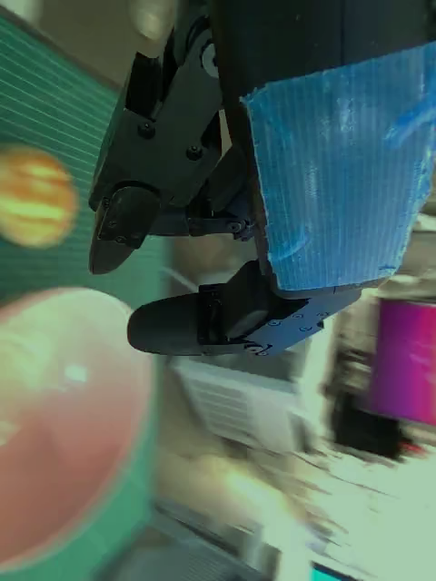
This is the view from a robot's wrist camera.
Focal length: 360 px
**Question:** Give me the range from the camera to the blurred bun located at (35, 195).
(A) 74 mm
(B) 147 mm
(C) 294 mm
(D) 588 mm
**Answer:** (C) 294 mm

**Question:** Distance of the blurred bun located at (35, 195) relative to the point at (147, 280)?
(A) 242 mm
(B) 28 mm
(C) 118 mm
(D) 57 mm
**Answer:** (A) 242 mm

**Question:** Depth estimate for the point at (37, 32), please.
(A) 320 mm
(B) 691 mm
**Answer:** (A) 320 mm

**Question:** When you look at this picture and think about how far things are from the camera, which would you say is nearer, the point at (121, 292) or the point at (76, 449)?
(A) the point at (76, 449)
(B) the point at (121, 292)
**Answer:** (A) the point at (76, 449)

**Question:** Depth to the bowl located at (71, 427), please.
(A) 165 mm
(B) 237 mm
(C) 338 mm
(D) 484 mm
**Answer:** (C) 338 mm

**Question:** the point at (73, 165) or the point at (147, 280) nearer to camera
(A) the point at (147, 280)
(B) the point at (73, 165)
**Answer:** (B) the point at (73, 165)

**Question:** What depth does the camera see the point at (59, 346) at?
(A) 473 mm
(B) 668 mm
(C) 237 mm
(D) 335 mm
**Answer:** (D) 335 mm

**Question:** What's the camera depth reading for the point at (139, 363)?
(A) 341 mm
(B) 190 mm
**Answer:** (A) 341 mm

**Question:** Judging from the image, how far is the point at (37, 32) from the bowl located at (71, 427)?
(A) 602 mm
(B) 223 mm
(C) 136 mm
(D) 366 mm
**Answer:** (D) 366 mm

